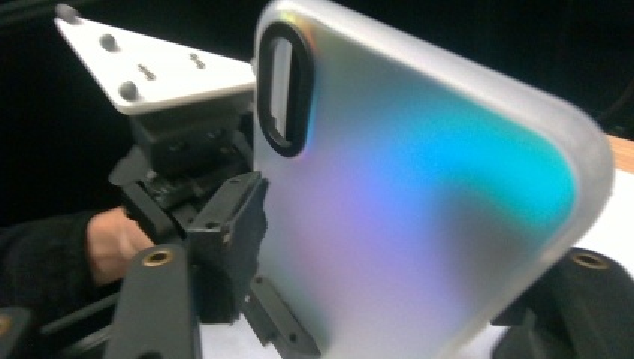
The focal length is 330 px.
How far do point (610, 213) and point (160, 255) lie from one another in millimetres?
391

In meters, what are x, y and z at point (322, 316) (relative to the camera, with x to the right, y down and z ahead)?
(0.002, 0.055, 0.130)

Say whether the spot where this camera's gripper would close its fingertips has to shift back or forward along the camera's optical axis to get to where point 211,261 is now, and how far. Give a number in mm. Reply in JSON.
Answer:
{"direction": "back", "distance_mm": 39}

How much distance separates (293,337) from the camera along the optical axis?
0.135m

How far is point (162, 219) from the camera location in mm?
149

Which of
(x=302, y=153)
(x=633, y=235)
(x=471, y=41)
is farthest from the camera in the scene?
(x=471, y=41)

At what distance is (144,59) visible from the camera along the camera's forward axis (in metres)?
0.128

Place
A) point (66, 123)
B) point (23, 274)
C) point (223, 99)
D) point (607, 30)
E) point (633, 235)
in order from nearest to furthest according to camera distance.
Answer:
point (223, 99), point (23, 274), point (633, 235), point (66, 123), point (607, 30)

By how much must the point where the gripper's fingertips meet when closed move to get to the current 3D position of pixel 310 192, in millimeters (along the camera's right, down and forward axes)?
(-11, -2, 0)

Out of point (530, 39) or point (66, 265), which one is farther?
point (530, 39)

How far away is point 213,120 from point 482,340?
0.242 metres

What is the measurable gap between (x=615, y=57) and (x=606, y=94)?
137 millimetres

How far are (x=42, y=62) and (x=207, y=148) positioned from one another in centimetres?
79.8

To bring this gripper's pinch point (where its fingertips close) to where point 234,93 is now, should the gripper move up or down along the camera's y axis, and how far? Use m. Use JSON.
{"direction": "up", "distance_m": 0.044}

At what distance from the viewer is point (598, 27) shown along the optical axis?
3.655 ft

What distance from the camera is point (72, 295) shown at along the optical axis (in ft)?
0.776

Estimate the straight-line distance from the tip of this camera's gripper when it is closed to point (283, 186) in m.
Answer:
0.024

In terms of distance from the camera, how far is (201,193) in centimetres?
16.2

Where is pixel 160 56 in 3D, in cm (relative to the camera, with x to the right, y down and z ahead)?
(-6.3, -5.0, 13.2)

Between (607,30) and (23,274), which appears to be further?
(607,30)

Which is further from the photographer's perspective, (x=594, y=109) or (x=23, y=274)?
(x=594, y=109)

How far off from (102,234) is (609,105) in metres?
1.631

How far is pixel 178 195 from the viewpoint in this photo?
15.7 cm

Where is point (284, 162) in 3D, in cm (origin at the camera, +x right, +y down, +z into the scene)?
(-1.1, -0.6, 11.9)

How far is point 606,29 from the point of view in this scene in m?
1.106

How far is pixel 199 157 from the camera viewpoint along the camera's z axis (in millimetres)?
166

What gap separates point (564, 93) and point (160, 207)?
1577 millimetres
